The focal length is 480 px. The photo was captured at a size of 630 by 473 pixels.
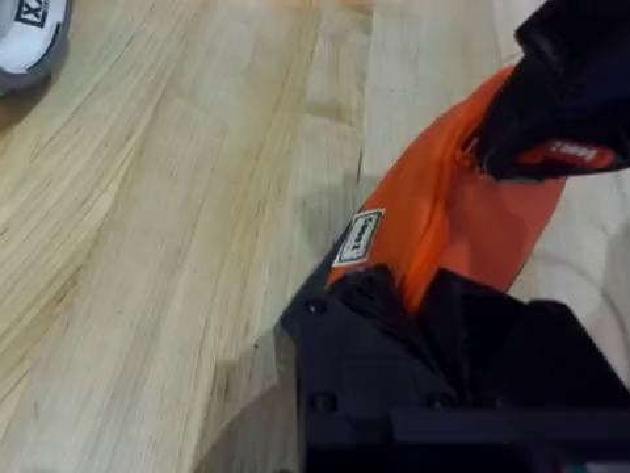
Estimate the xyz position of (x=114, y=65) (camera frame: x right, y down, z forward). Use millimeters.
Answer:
(-127, -109, 298)

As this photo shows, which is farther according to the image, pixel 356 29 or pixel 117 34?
pixel 356 29

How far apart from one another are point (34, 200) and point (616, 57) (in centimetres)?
25.0

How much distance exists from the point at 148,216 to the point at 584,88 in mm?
202

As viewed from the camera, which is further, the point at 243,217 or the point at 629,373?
the point at 629,373

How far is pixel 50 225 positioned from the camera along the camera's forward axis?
0.753 ft

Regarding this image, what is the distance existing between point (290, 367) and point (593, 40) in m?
0.181

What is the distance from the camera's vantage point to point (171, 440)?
0.201 meters

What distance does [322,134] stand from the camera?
0.331 m

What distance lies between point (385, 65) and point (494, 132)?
0.703 feet

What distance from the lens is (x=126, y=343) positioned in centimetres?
21.4

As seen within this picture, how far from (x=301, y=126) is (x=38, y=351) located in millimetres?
210

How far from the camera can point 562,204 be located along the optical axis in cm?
38.7

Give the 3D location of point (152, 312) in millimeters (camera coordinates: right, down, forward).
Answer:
(-78, 36, 226)

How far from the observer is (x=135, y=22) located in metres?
0.324

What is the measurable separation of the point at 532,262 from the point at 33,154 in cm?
31.9

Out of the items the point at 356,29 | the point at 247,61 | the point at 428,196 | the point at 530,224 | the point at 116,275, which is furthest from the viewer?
the point at 356,29

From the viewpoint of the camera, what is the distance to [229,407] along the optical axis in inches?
8.52

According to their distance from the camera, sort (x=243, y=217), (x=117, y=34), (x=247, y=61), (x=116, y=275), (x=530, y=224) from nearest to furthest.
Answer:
(x=116, y=275) < (x=530, y=224) < (x=243, y=217) < (x=117, y=34) < (x=247, y=61)

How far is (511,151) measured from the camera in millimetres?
210

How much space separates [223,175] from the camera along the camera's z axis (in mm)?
283

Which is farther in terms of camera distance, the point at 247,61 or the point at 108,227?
the point at 247,61

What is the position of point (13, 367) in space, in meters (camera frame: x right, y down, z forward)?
(-0.126, 0.055, 0.193)
